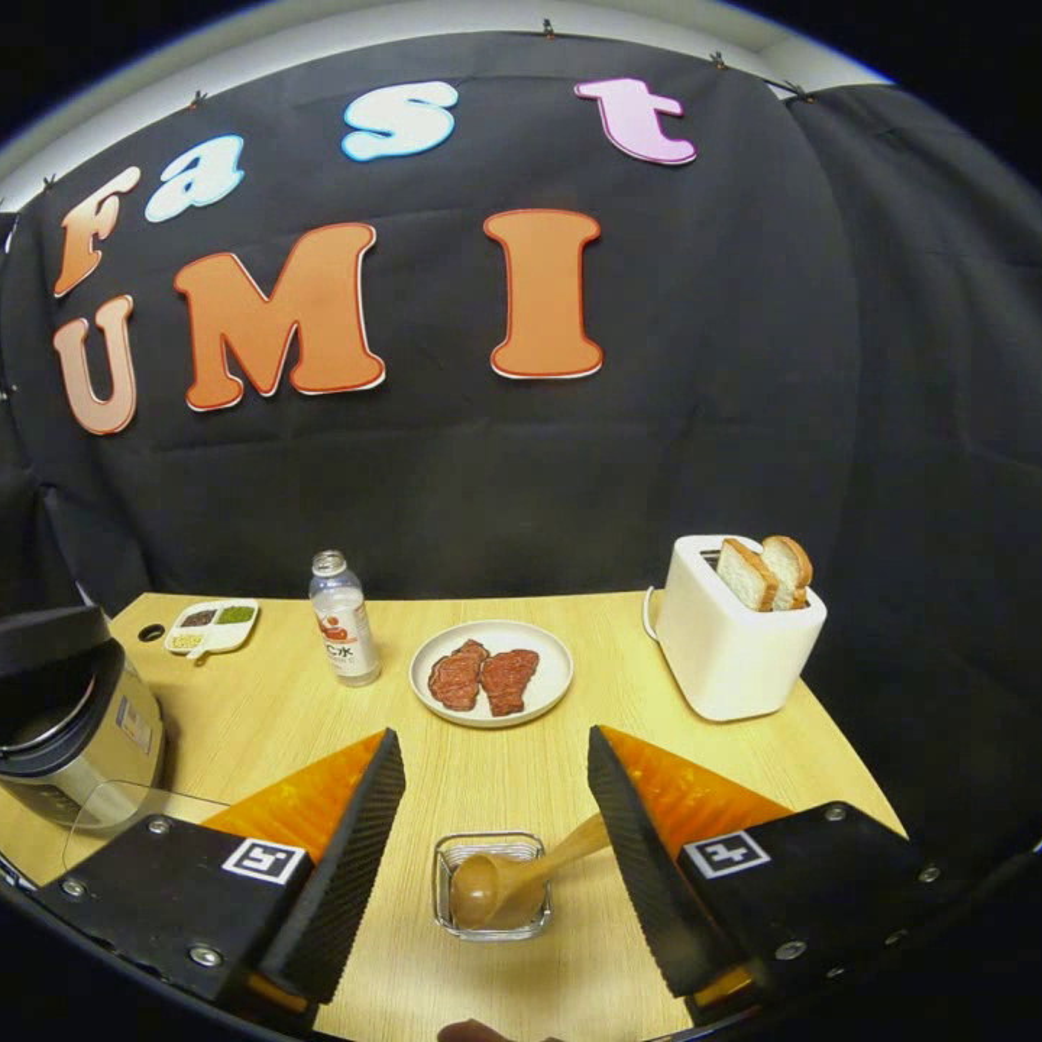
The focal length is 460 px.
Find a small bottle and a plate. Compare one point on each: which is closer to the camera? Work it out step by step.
Small bottle: pixel (340, 610), depth: about 47.3 cm
Plate: pixel (507, 634), depth: about 57.9 cm
Comparison: 47.3 < 57.9
Closer: small bottle
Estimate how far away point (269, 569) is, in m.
0.74
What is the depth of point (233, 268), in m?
0.52
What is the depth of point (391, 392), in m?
0.61
